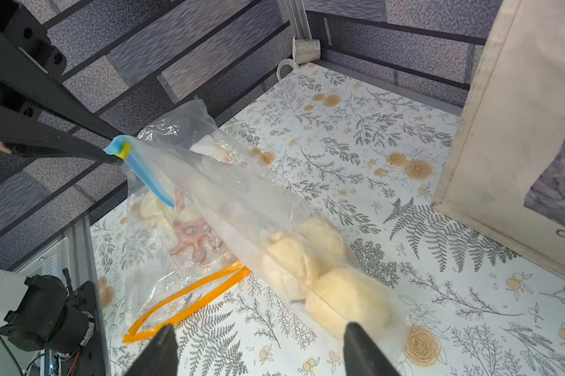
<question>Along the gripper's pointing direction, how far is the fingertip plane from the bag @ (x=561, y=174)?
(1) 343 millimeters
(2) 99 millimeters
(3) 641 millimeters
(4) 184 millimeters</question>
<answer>4</answer>
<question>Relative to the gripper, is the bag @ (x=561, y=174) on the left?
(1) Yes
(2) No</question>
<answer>2</answer>
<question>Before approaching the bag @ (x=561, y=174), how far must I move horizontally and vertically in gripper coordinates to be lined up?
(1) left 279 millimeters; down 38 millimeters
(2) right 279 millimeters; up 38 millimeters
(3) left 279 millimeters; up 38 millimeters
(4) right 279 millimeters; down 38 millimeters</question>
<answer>4</answer>
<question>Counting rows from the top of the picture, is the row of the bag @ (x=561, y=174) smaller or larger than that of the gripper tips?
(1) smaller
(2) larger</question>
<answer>1</answer>
